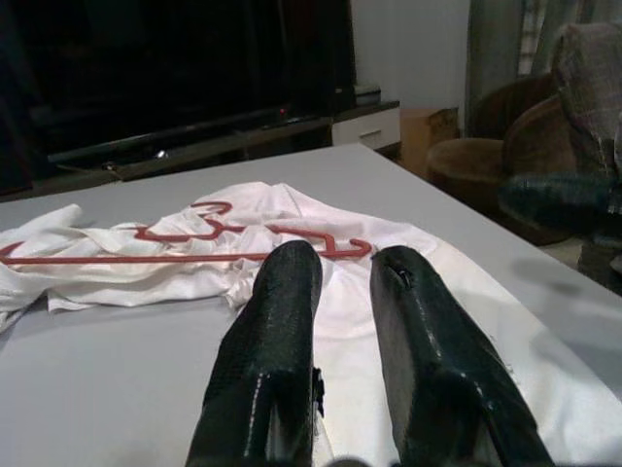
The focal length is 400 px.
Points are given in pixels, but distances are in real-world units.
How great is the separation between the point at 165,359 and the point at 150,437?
0.218ft

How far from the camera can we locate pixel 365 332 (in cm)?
24.9

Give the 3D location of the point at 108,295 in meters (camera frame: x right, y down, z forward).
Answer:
(-0.184, 0.055, 0.351)

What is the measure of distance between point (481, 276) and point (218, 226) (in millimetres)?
264

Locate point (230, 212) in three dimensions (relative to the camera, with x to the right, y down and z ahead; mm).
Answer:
(-103, -25, 484)

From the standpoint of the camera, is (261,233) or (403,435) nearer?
(403,435)

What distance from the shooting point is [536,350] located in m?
0.228

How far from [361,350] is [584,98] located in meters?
0.727

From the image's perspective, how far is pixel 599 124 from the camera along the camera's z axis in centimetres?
70.4

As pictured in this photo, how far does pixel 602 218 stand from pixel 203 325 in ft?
0.870

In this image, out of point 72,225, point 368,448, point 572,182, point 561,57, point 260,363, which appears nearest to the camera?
point 260,363

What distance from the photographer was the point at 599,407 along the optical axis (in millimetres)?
189

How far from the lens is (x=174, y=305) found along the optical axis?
1.100ft

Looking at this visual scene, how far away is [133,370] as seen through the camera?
267 millimetres

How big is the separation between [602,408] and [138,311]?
0.322 meters

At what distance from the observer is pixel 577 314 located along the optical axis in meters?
0.256

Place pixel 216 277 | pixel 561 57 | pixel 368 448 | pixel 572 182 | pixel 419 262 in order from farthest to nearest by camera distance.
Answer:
pixel 561 57 > pixel 216 277 > pixel 572 182 > pixel 368 448 > pixel 419 262

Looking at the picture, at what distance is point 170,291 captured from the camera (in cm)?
34.2

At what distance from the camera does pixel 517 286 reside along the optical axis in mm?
293

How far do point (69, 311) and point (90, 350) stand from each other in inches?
3.20

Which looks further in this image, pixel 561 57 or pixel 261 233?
pixel 561 57

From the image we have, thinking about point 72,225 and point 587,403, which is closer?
point 587,403

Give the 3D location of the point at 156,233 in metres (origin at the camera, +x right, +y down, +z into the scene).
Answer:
(-0.159, 0.000, 0.399)
